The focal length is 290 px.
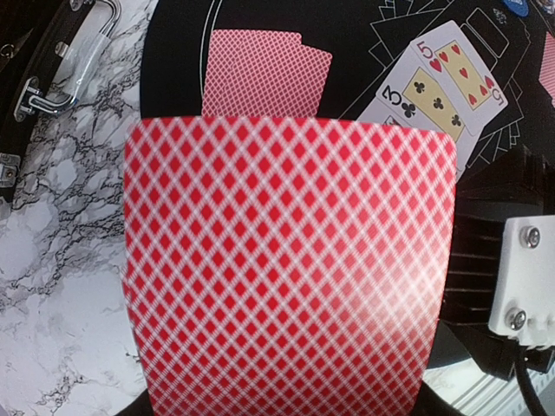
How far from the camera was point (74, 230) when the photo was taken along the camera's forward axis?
0.18 m

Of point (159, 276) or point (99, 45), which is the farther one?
point (99, 45)

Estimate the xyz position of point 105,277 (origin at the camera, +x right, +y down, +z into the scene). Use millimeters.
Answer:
(-130, 47, 184)

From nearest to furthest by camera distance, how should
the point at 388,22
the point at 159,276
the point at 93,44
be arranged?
the point at 159,276
the point at 93,44
the point at 388,22

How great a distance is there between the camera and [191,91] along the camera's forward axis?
17.8cm

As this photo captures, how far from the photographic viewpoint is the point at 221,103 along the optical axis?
0.18 m

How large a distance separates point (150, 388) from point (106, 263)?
0.16m

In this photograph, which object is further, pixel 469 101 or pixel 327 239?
pixel 469 101

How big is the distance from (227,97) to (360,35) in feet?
0.35

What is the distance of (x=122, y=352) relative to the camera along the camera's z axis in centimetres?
18.8

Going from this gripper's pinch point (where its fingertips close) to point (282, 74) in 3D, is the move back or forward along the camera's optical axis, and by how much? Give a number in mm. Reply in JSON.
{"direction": "forward", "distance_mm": 88}

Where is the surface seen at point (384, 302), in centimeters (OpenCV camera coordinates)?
(2.0, 1.7, 5.3)

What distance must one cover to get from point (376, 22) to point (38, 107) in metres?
0.26

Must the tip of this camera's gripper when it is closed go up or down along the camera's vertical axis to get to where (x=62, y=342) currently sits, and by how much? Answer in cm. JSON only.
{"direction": "down", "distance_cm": 5.7}

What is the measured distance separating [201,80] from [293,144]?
0.535ft

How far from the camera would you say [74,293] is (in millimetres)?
183

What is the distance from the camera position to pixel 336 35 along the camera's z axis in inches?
7.14

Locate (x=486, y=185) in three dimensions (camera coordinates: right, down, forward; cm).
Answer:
(11.0, -1.6, 13.2)

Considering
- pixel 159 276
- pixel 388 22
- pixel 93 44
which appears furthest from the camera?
pixel 388 22

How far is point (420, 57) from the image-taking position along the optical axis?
0.609ft

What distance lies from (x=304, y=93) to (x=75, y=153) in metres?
0.17

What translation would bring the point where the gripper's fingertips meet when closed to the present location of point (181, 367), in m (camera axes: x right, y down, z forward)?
(-0.022, -0.021, -0.040)

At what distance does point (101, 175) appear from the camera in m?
0.18

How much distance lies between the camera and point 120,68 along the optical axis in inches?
6.90

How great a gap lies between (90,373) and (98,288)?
3.38 inches

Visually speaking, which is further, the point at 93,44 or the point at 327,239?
the point at 93,44

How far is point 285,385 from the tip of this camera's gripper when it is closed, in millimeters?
43
